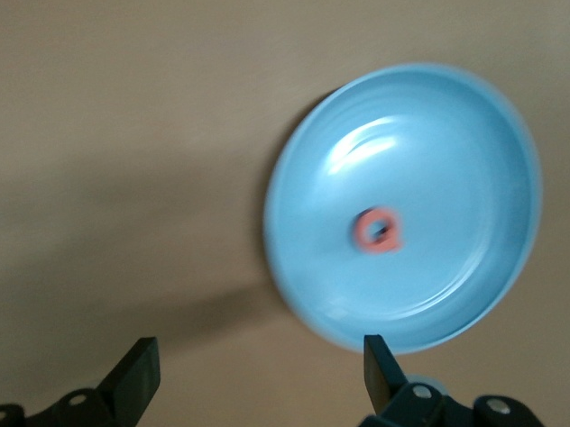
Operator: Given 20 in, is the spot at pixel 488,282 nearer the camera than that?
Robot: Yep.
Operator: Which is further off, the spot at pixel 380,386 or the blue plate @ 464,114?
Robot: The blue plate @ 464,114.
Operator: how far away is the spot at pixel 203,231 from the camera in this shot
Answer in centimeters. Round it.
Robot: Roughly 24 cm.
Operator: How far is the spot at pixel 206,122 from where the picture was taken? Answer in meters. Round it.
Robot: Roughly 0.23 m.
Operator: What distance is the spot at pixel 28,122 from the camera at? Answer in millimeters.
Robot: Roughly 207 mm.
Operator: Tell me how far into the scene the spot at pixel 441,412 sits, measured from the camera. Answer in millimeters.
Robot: Roughly 96 mm.
